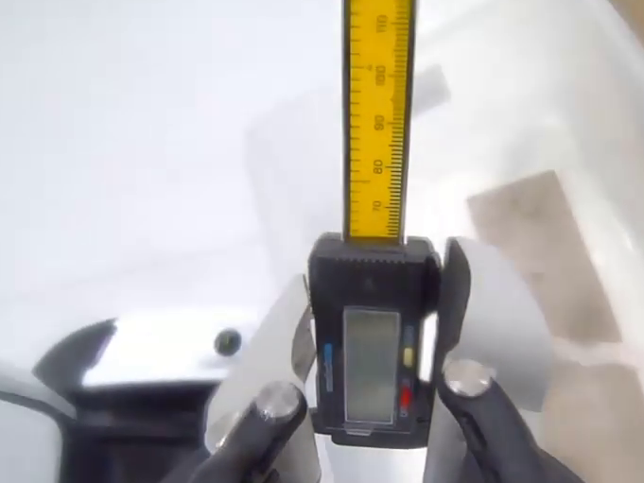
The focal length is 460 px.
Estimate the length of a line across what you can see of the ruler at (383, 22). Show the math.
Real size ≈ 1.4 cm
Endpoints: (344, 21), (413, 24)
Size in pixels = √((413 - 344)² + (24 - 21)²) = 69 px
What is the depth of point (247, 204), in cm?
130.0
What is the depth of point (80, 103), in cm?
162.3
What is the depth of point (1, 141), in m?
1.661
